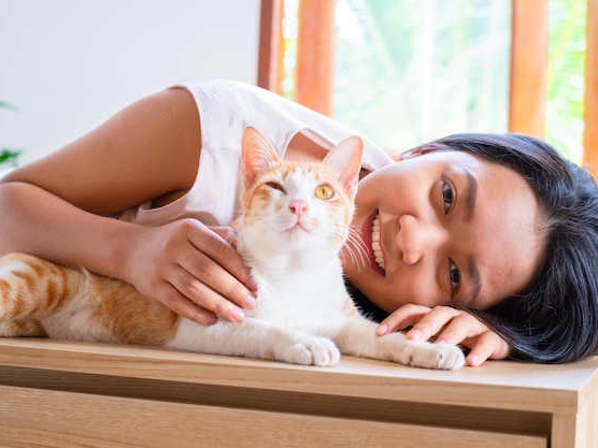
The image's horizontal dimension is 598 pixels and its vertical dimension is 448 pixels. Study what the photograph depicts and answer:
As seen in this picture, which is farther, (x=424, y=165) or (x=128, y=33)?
(x=128, y=33)

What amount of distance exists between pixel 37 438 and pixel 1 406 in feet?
0.19

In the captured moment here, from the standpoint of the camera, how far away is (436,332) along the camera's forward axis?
936 millimetres

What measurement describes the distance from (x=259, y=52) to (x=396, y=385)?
172 centimetres

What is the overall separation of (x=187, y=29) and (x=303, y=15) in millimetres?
369

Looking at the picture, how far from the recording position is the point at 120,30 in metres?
2.42

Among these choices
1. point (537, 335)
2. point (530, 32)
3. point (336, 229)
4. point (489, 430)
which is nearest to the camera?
point (489, 430)

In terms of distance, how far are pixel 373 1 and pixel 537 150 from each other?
1307 millimetres

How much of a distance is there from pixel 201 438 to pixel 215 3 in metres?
1.80

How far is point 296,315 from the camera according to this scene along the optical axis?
916 millimetres

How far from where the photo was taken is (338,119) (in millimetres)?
2339

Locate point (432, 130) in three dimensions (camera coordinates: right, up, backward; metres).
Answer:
(0.41, 0.29, -2.27)

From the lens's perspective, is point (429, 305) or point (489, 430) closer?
point (489, 430)

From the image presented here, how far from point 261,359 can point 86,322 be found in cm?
34

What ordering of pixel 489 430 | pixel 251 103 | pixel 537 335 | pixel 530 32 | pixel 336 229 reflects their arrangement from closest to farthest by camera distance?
pixel 489 430
pixel 336 229
pixel 537 335
pixel 251 103
pixel 530 32

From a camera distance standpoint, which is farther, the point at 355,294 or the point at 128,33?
the point at 128,33

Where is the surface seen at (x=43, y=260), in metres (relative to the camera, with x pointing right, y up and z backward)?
(-0.38, -0.05, -1.10)

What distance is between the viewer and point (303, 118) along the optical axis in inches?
52.7

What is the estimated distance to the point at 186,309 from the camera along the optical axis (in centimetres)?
90

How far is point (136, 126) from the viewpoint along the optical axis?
3.85 feet

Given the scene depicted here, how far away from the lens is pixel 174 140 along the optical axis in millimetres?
1175

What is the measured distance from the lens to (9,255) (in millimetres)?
1114

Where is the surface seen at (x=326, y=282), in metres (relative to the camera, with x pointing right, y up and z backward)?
(0.03, -0.07, -0.94)
